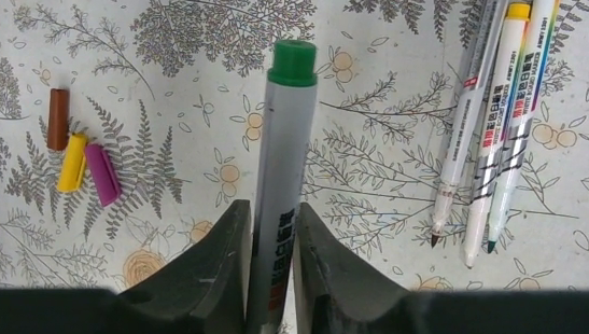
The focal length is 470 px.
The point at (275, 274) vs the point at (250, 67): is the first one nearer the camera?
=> Yes.
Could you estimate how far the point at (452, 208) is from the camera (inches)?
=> 9.7
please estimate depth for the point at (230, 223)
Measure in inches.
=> 4.7
